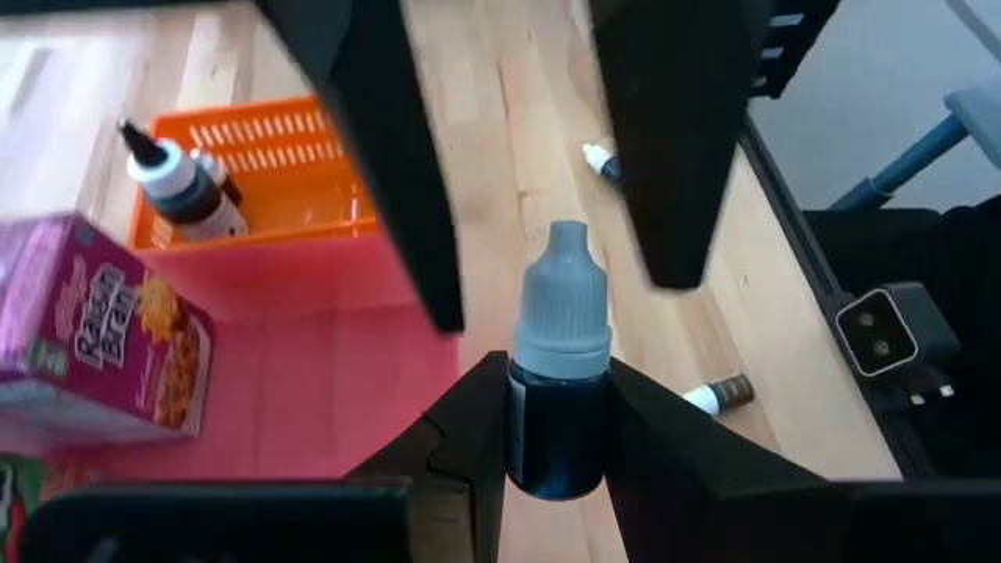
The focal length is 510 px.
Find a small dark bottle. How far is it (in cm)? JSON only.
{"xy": [557, 374], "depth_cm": 8.3}
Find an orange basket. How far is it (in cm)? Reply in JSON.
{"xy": [272, 141], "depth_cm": 36.0}
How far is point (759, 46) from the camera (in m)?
0.072
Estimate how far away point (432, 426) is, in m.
0.072
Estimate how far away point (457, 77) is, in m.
0.436
